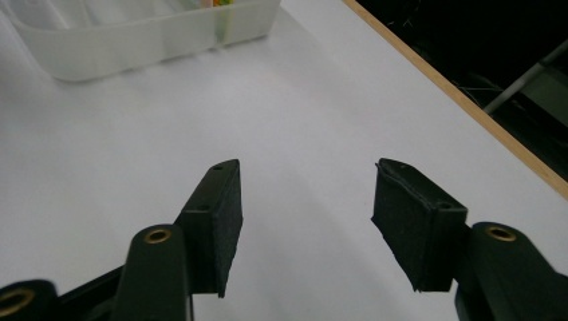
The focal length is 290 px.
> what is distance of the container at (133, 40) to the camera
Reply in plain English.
It's roughly 21.5 centimeters from the lens.
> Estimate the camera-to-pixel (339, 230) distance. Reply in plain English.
About 21.4 centimeters.
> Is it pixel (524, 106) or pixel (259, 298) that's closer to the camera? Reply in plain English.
Pixel (259, 298) is closer.
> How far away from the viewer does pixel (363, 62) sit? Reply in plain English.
It's roughly 35.1 centimeters from the lens.
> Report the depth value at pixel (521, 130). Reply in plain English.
The depth is 155.8 centimeters.
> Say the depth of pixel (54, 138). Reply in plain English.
About 19.4 centimeters from the camera.
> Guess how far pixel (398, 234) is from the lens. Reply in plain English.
About 8.5 centimeters from the camera.
